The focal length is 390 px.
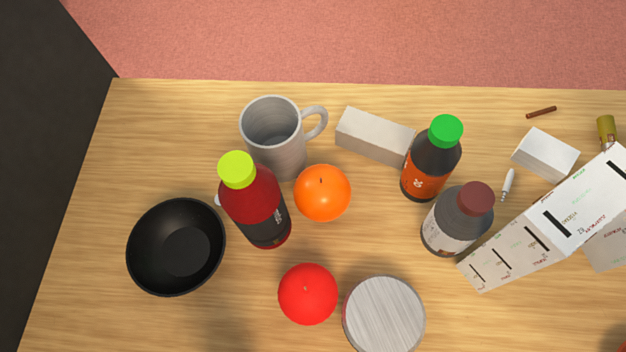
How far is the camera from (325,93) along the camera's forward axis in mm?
552

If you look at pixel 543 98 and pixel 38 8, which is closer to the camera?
pixel 38 8

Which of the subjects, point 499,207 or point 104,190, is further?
point 104,190

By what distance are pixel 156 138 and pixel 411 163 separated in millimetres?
342

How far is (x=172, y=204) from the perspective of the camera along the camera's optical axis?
1.524 ft

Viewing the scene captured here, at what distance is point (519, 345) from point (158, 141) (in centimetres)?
49.6

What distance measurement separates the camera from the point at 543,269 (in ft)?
1.433

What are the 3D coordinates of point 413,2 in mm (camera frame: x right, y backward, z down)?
(401, -1573, -695)

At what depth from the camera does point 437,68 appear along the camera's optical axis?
1.433 meters

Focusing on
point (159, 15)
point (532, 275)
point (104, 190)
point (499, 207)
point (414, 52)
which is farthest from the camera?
point (159, 15)

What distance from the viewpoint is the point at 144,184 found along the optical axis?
510 millimetres

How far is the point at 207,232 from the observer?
0.471 metres

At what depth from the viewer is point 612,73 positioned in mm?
1379

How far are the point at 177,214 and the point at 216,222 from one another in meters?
0.055

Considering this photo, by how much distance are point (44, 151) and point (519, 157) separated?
567mm

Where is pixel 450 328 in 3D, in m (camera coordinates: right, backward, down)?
(0.146, -0.418, 0.162)

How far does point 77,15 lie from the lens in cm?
165.4
